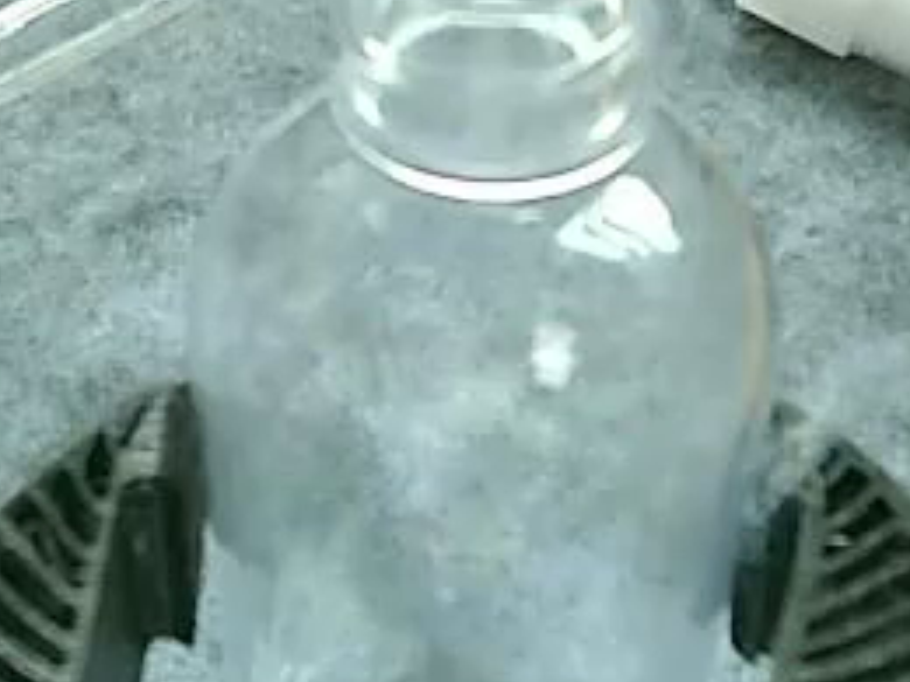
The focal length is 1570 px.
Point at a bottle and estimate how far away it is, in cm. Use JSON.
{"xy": [481, 299], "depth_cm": 11.1}
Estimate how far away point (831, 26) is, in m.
0.213
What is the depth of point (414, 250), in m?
0.112
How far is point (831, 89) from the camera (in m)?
0.221
